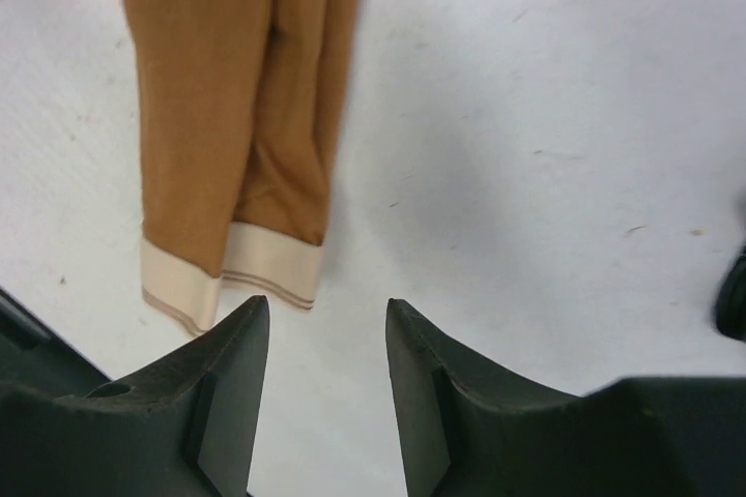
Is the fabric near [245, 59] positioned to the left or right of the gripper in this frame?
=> left
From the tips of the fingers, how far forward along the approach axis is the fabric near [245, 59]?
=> 8.5 centimetres
